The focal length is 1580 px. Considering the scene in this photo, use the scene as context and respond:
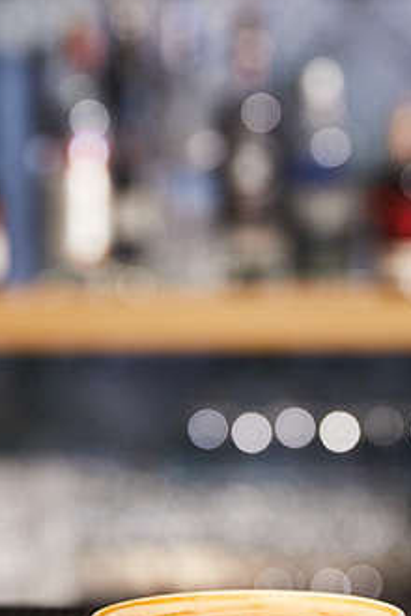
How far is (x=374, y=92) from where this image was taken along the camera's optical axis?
6.98 ft

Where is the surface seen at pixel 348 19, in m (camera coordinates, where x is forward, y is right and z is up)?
(2.14, 0.19, 0.39)

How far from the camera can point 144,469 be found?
2136 mm

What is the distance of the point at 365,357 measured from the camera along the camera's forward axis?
84.2 inches

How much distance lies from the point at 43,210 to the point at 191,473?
42cm

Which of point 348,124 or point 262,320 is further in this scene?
point 348,124

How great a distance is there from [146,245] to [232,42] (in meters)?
0.34

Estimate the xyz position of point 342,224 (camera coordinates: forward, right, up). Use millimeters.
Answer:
(1991, 173, 105)

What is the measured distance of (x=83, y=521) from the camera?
2.07 meters

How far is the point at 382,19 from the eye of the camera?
2.13 meters

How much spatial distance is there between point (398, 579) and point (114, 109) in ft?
2.30

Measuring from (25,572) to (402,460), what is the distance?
1.74 ft

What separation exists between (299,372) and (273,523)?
242mm

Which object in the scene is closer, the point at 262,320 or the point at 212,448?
the point at 262,320

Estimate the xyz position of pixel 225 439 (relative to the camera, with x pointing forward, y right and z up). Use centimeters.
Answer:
(213, 3, -18)

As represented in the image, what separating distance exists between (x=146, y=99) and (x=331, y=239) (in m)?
0.31

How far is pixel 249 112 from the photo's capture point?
2.08 m

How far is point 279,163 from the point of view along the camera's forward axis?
2.04 meters

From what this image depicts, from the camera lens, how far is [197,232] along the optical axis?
197 centimetres

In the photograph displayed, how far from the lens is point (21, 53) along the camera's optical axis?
2110 millimetres
